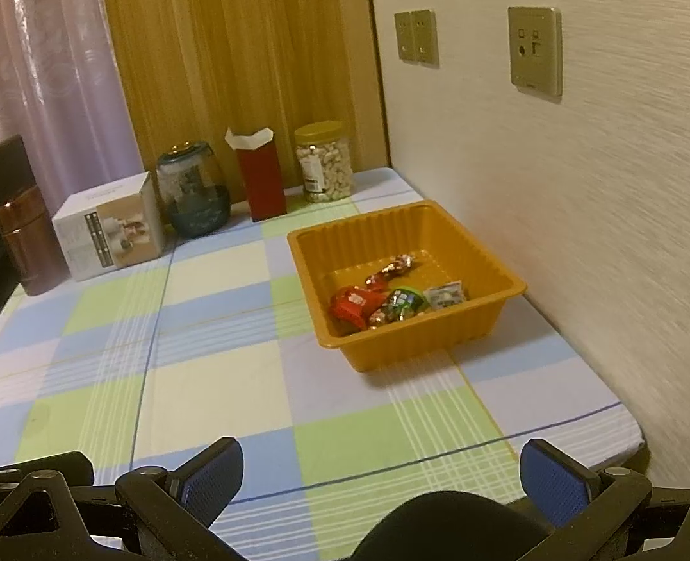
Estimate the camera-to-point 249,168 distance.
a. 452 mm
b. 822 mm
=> b
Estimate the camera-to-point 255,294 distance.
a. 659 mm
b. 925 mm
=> a
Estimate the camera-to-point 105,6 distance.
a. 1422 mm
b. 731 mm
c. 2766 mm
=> b
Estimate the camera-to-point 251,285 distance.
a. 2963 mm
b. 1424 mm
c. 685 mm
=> c
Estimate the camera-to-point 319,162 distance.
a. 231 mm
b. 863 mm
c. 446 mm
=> b
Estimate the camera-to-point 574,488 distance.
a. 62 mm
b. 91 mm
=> b
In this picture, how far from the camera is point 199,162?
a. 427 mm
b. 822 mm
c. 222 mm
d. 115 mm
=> b
